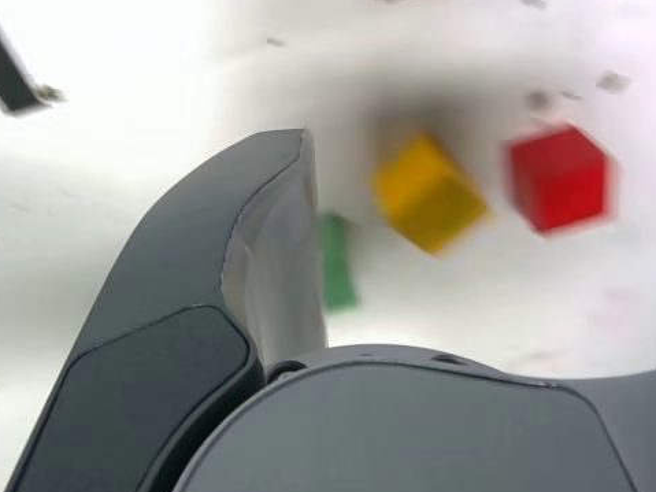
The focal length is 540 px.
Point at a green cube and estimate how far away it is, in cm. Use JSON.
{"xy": [340, 261], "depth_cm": 30.5}
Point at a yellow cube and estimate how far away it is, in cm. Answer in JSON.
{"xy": [429, 195], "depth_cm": 26.5}
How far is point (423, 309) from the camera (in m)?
0.369
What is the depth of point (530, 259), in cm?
35.3
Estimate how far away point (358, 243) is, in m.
0.330
